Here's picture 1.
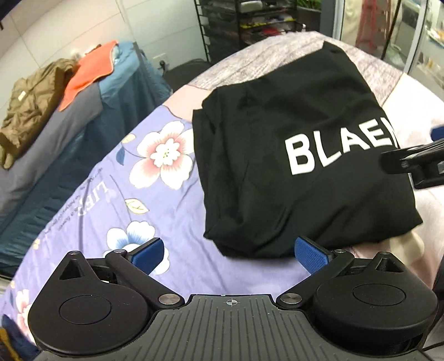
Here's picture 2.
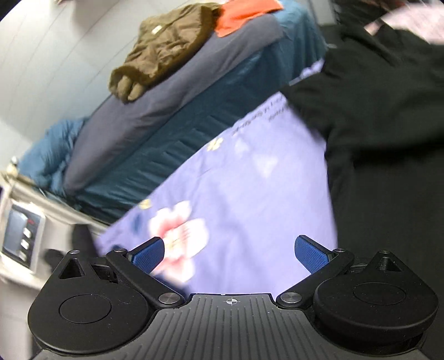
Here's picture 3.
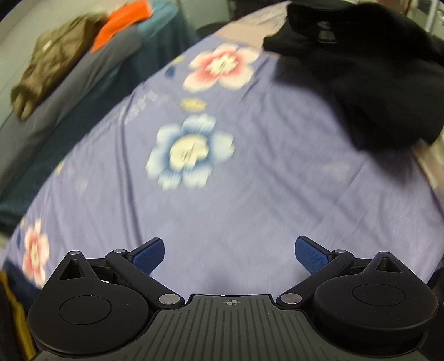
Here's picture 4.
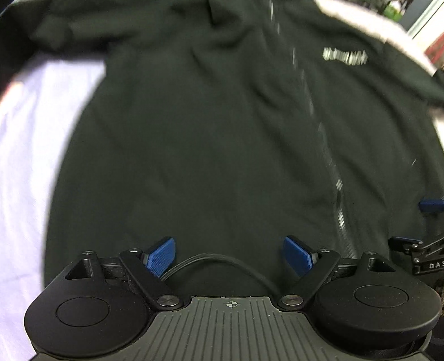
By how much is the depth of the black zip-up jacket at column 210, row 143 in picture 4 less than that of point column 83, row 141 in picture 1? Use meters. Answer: 0.389
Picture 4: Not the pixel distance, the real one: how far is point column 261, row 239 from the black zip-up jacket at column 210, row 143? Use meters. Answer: 0.096
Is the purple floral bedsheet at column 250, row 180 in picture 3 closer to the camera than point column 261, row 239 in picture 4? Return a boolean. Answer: false
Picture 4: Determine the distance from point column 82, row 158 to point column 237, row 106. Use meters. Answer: 0.163
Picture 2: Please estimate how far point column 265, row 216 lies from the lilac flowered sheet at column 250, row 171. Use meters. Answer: 0.085
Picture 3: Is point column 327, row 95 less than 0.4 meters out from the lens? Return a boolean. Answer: true
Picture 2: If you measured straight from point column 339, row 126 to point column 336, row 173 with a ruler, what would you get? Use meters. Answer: 0.072
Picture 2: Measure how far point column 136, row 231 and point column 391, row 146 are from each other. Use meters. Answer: 0.485
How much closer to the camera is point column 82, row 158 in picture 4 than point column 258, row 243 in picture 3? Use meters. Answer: 0.093
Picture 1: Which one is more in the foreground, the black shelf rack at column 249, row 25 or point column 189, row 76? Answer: black shelf rack at column 249, row 25
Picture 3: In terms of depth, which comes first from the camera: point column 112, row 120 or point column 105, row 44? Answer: point column 112, row 120
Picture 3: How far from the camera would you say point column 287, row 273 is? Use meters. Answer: 0.234
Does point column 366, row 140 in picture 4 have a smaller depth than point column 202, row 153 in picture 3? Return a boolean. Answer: true
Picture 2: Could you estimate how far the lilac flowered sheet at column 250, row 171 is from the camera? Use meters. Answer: 0.347
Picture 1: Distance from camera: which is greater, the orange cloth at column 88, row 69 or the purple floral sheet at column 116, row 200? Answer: orange cloth
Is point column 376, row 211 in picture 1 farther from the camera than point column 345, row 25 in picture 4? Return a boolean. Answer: false
